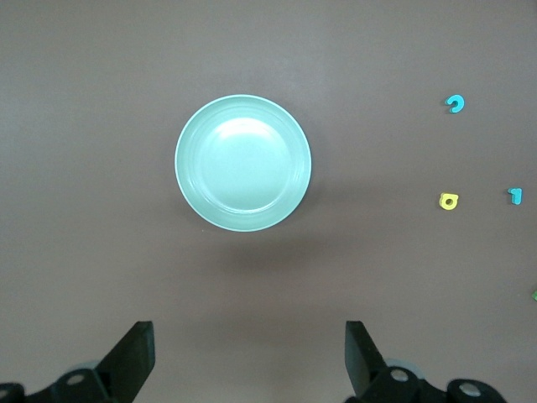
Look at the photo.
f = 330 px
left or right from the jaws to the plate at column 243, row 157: left
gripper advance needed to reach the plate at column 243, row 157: 0.33 meters
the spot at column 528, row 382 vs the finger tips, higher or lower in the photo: lower
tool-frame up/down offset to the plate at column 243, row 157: up by 0.10 meters
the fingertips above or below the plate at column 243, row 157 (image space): below
